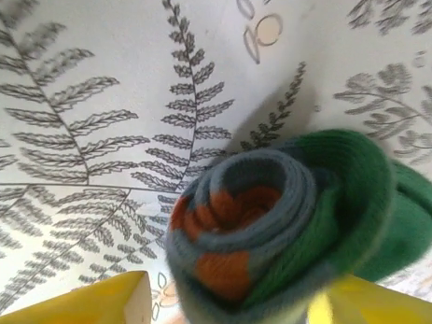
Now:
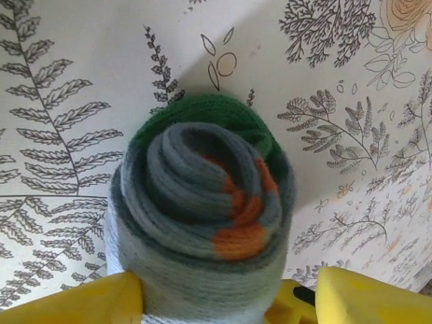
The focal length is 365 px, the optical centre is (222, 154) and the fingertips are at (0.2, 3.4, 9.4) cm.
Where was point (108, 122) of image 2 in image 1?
[118, 102]
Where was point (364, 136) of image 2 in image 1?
out of view
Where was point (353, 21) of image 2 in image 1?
out of view
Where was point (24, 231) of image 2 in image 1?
[31, 221]
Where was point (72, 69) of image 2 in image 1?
[65, 36]
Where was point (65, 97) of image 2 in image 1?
[61, 71]
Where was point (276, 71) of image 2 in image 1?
[335, 39]
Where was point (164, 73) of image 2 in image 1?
[186, 41]
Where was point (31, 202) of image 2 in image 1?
[34, 191]
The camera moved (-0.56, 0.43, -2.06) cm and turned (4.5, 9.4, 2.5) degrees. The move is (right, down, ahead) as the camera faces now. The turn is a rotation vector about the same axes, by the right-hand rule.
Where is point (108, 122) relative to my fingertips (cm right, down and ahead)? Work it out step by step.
Match in image 1: (118, 102)
Lens distortion: small
With the camera's turn undone = (118, 102) rotated by (-4.5, -9.4, -2.5) degrees = (49, 135)
Parallax in x = 49 - 108 = -59 px
Pixels from centre = 49 - 222 = -173 px
Depth = (focal length × move right - pixels from centre × move ahead) / parallax = (365 × (-0.56) - (-173) × (-2.06)) / (-59) = (-204.4 - 356.38) / (-59) = -560.78 / (-59) = 9.5 cm
Right of the camera = (x - centre x) × depth / focal length = (108 - 222) × 9.5 / 365 = -3.0 cm
Down from the camera = (y - centre y) × depth / focal length = (122 - 154) × 9.5 / 365 = -0.8 cm
From the fingertips = (right, down, depth) - fingertips = (-3.0, -0.8, 9.5) - (0.2, 3.4, 9.4) = (-3.2, -4.2, 0.1) cm
If I closed now, would that point be between the fingertips? no
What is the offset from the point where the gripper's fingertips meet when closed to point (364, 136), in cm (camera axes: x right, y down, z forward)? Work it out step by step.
Match in image 1: out of view, so can't triangulate
Depth by eye ≈ 18.4 cm
Right of the camera = (x - centre x) × depth / focal length = (364 - 222) × 18.4 / 365 = 7.2 cm
Down from the camera = (y - centre y) × depth / focal length = (136 - 154) × 18.4 / 365 = -0.9 cm
From the fingertips = (right, down, depth) - fingertips = (7.2, -0.9, 18.4) - (0.2, 3.4, 9.4) = (7.0, -4.3, 9.0) cm
If I closed now, would that point be between the fingertips? no
